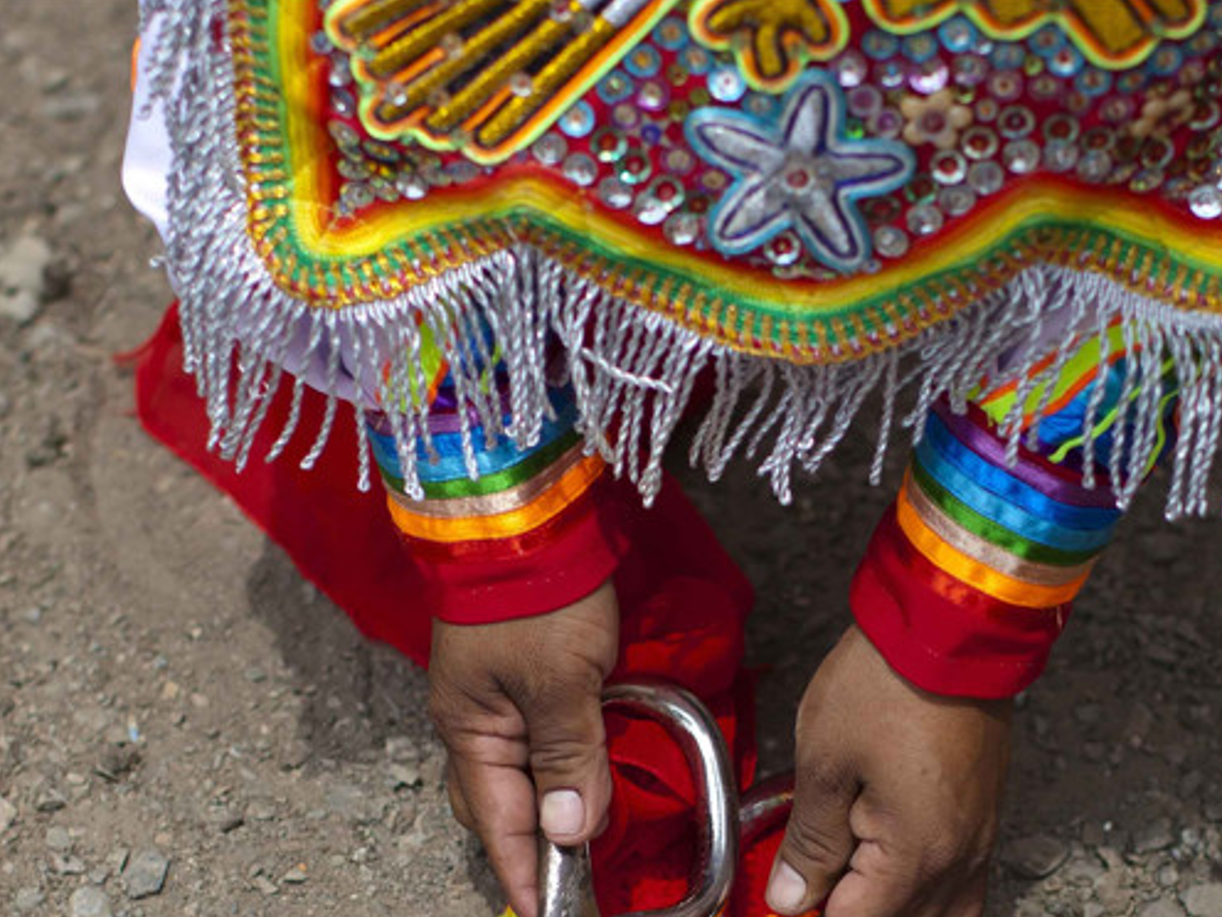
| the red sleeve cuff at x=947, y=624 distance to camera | 38.0 inches. |
